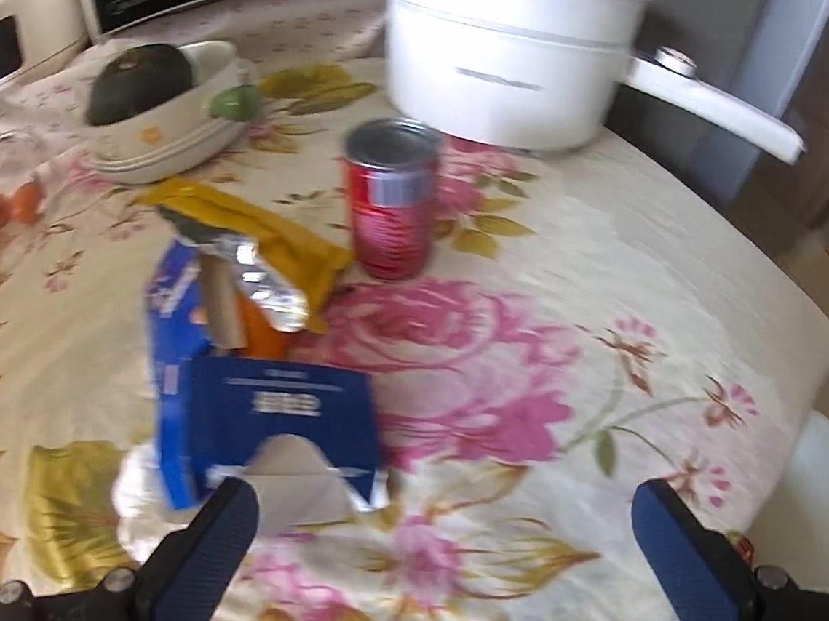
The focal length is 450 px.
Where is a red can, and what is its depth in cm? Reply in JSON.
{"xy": [391, 199], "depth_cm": 20.5}
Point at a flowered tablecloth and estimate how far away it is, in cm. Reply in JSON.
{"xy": [536, 425], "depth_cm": 22.0}
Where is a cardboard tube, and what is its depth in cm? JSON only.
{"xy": [223, 308], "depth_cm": 19.3}
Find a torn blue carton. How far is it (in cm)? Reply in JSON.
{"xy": [274, 425], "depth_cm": 17.5}
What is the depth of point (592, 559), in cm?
18.3
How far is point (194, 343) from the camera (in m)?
0.18
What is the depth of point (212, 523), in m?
0.08
